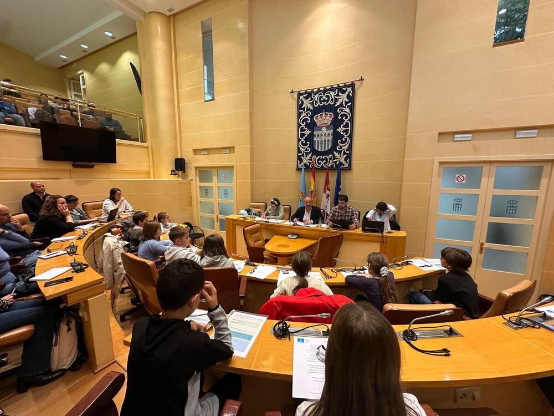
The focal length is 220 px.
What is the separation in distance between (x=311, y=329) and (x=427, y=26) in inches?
209

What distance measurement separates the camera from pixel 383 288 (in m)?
2.07

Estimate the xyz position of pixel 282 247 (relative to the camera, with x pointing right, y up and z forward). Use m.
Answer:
(0.09, -0.67, 3.78)

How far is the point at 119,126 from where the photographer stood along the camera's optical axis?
689 centimetres

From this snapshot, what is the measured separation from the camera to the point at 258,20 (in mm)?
5715

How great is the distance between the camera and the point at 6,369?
1939 mm

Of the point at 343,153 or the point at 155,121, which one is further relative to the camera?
the point at 155,121

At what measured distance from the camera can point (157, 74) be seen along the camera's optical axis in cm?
672

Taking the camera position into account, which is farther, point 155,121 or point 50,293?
point 155,121

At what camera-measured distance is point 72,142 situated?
5453 mm

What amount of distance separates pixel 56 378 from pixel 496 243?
614 centimetres

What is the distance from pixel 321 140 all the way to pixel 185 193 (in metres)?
4.54

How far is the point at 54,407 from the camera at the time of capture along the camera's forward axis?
1719 millimetres

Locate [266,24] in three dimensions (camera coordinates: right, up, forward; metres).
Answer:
(-0.28, 4.73, 5.70)

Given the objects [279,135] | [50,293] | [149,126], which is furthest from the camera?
[149,126]

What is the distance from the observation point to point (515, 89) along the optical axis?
3.44 meters

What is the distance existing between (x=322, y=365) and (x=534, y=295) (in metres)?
4.81

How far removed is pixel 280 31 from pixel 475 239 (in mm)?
6374

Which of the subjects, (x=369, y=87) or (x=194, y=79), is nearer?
(x=369, y=87)

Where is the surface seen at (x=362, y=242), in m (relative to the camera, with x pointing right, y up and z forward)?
(1.45, -0.58, 3.76)

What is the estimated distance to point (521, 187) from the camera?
3646 millimetres

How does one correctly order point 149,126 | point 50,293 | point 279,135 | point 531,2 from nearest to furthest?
point 50,293
point 531,2
point 279,135
point 149,126

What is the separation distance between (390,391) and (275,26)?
23.6 feet
